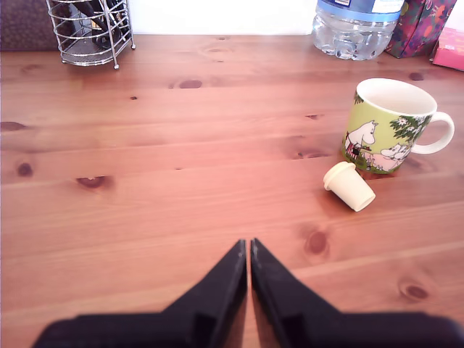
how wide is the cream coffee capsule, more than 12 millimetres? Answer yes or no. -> Yes.
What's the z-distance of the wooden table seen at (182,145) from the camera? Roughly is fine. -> Approximately 386 millimetres.
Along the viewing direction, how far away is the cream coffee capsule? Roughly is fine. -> Approximately 319 millimetres.
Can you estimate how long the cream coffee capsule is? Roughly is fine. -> Approximately 49 millimetres.
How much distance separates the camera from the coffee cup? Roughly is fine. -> Approximately 328 millimetres.
